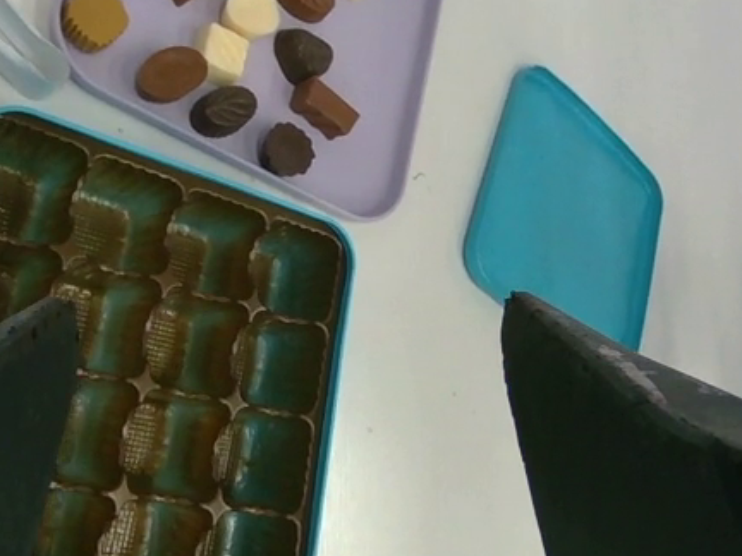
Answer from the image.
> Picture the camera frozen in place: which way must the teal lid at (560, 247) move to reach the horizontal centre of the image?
Left
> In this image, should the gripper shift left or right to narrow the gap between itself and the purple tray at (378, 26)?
Right
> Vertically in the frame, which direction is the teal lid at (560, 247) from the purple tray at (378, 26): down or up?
Down
